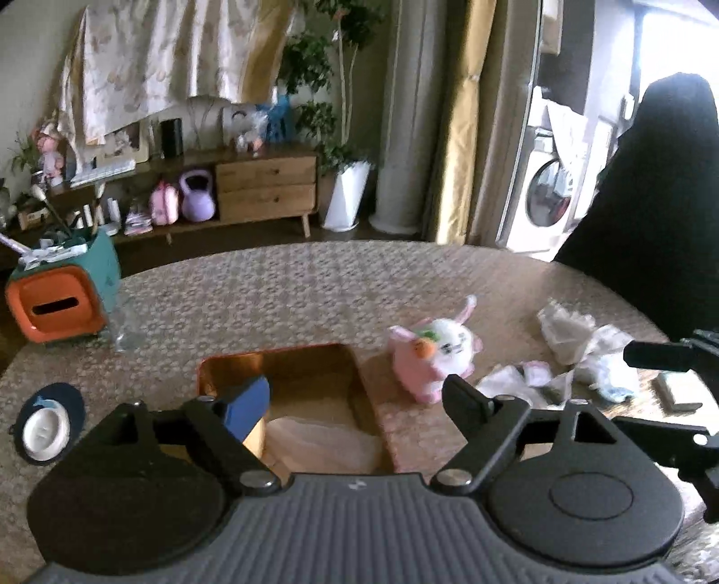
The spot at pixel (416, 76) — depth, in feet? approx. 4.6ft
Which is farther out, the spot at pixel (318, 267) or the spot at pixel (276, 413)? the spot at pixel (318, 267)
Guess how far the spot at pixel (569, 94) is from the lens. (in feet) approx. 5.4ft
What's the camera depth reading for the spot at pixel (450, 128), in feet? approx. 4.8ft
